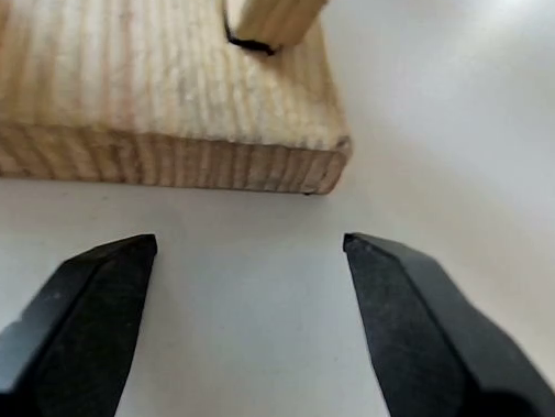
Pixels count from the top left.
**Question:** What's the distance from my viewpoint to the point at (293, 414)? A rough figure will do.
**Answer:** The point at (293, 414) sits about 9cm away.

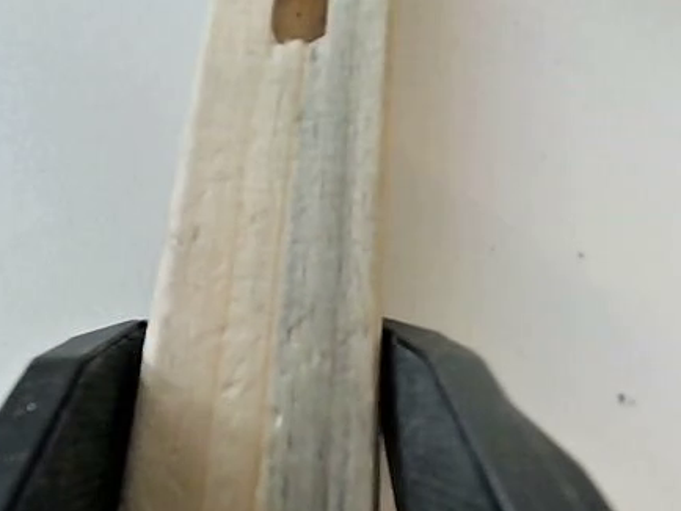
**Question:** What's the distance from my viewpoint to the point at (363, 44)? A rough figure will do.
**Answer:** The point at (363, 44) sits about 10cm away.

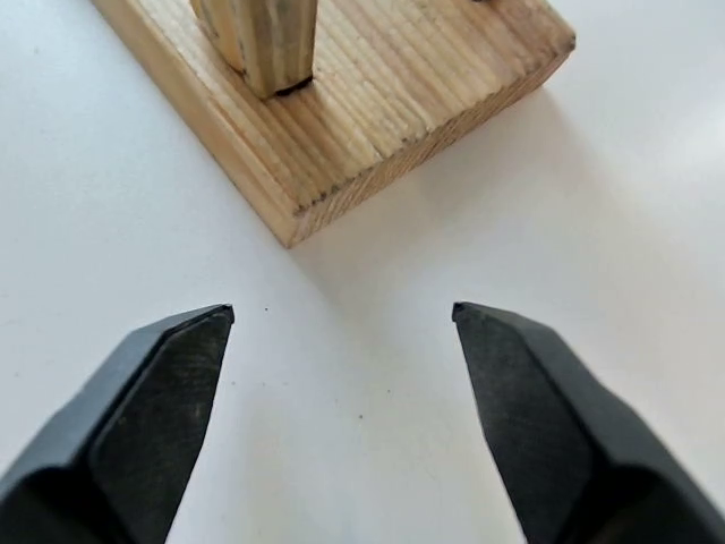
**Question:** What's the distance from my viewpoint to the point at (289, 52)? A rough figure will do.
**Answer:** The point at (289, 52) sits about 10cm away.

